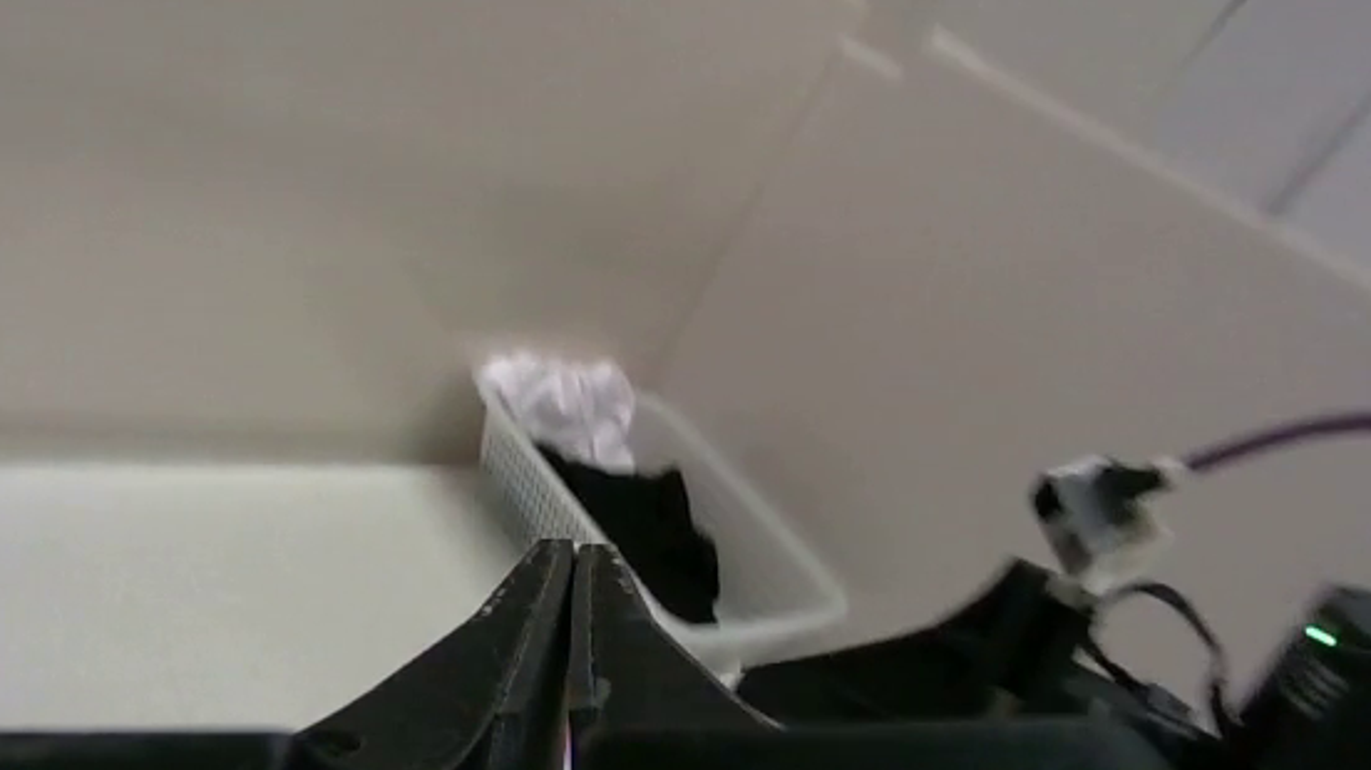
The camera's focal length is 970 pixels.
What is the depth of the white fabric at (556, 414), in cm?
98.1
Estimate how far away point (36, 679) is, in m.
0.576
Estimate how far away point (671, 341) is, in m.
1.060
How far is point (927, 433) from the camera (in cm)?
85.0
